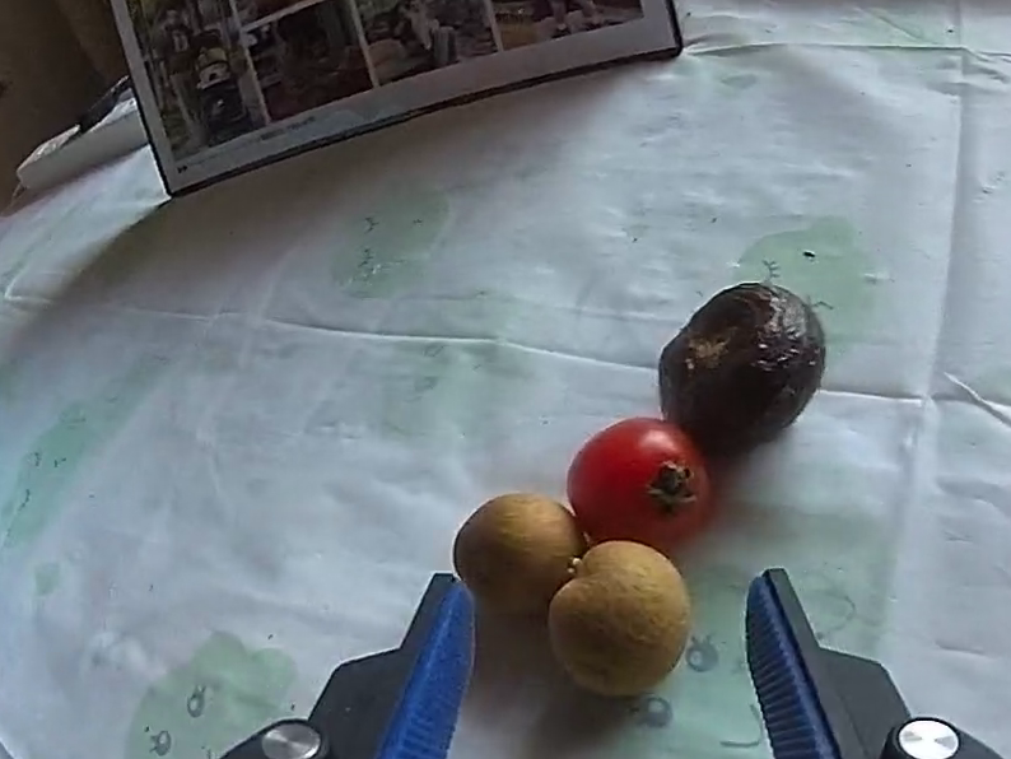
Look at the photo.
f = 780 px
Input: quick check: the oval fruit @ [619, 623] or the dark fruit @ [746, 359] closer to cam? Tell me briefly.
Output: The oval fruit, I think.
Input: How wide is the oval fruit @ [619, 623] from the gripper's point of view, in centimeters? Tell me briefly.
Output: The oval fruit @ [619, 623]: about 2.5 centimeters.
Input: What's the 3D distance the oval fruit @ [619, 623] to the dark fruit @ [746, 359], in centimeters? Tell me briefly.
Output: Best guess: 6.1 centimeters.
